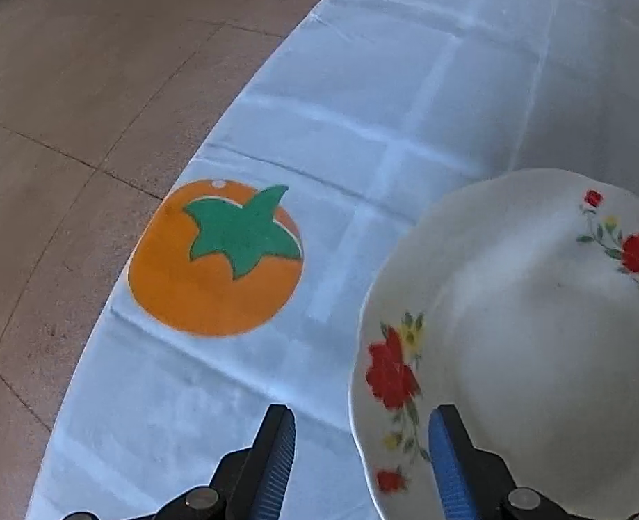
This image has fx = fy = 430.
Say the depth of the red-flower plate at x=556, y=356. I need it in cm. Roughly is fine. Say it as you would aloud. sixteen centimetres
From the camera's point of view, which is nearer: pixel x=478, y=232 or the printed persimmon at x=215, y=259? pixel x=478, y=232
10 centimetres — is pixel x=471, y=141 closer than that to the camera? no
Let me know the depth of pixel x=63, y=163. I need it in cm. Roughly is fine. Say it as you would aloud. one hundred thirty-seven centimetres
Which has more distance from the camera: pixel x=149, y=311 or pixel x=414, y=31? pixel x=414, y=31
